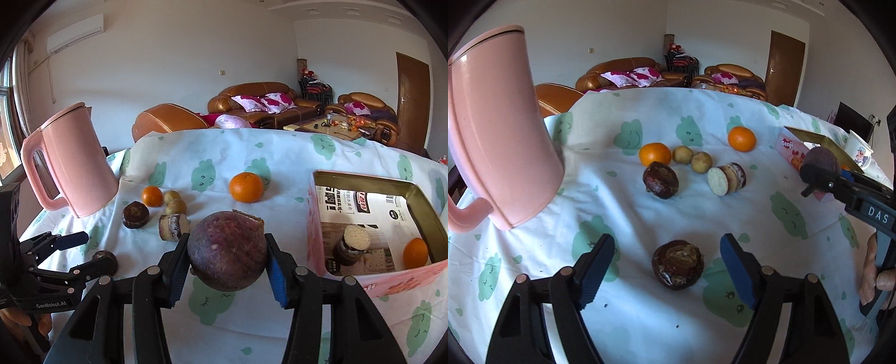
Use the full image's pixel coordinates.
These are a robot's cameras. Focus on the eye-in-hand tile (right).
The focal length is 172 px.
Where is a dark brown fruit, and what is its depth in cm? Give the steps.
Position in the image: (661, 180)
Edges: (644, 171), (678, 190)
Span in the image = sqrt((678 - 644)**2 + (190 - 171)**2) = 39 px
Real span ~ 3.7 cm
Distance from the camera = focal length * real span / span in the image = 172 * 3.7 / 39 = 16.3 cm
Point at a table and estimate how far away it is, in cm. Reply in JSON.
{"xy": [700, 204], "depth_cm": 17.5}
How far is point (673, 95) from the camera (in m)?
0.277
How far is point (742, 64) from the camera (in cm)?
299.5
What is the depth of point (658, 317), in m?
0.096
